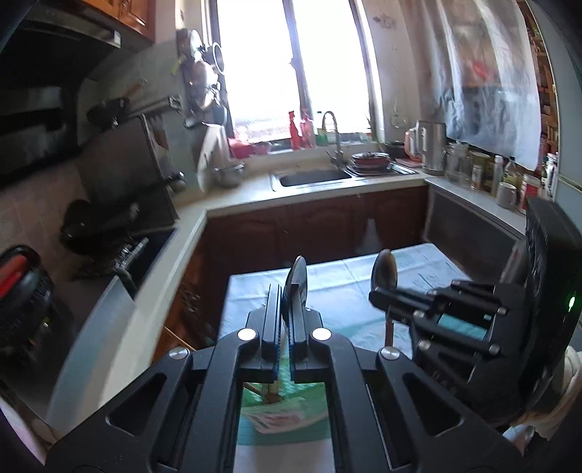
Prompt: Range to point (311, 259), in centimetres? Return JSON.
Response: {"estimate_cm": 115.9}

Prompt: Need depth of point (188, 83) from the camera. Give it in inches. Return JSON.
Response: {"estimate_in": 38.9}

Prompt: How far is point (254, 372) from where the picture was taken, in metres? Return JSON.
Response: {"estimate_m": 0.071}

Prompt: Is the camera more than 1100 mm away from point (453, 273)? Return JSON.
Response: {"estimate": false}

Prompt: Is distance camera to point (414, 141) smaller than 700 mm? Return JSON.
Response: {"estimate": false}

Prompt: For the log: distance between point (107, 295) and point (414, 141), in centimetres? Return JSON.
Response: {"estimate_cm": 185.5}

